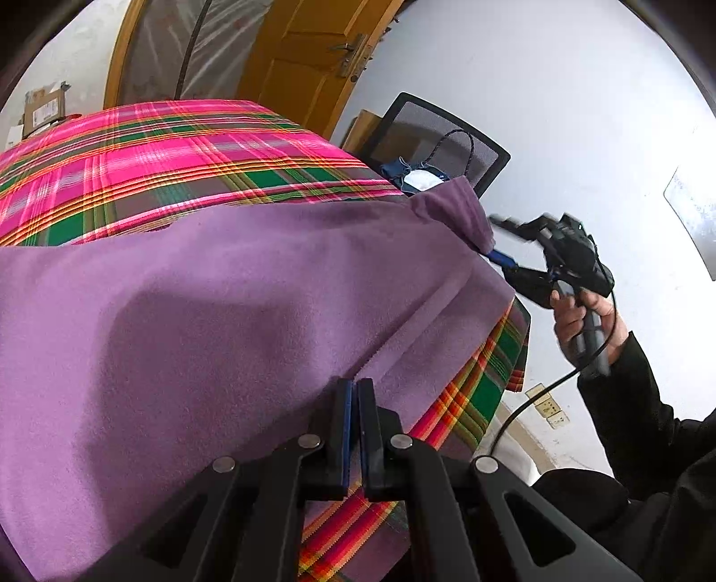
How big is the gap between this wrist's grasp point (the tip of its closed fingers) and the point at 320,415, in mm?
37

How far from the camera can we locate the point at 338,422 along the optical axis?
0.288 feet

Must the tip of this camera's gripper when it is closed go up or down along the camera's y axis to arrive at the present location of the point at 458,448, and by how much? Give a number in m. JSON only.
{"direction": "down", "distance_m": 0.044}

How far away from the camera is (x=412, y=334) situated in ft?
0.563

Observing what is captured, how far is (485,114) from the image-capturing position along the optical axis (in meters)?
0.693

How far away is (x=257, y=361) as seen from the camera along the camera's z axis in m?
0.118

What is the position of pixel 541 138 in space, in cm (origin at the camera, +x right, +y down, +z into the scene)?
(61.7, -58.1, 61.4)

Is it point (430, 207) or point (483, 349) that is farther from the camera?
point (430, 207)

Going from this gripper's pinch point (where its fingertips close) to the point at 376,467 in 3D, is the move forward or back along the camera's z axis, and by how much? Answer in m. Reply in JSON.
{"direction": "back", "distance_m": 0.063}

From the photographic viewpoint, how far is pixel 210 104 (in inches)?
15.24

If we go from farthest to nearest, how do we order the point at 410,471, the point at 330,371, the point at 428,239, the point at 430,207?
the point at 430,207, the point at 428,239, the point at 330,371, the point at 410,471

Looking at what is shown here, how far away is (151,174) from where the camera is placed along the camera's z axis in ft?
0.598

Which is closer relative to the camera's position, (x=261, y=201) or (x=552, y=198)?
(x=261, y=201)

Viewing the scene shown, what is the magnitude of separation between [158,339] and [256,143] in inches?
12.37

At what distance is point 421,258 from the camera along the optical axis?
0.730 feet

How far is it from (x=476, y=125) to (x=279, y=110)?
2.701ft

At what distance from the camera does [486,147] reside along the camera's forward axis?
67.5 cm

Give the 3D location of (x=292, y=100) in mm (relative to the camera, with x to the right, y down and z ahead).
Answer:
(-258, -878, 859)

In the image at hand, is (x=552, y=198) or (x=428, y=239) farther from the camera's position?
(x=552, y=198)

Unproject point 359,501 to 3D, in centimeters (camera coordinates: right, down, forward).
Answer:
(0.2, 8.4, 10.3)

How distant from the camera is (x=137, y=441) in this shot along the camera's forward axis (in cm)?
7.5

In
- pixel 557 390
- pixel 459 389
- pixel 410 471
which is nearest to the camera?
pixel 410 471

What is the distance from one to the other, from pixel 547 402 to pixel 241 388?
4.019 feet

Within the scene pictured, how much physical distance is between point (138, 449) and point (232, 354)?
2.47 inches

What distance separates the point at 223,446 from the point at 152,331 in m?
0.062

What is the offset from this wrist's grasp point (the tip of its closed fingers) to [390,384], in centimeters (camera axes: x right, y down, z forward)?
(2.0, 0.4, 1.5)

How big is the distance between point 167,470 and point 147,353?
0.052 metres
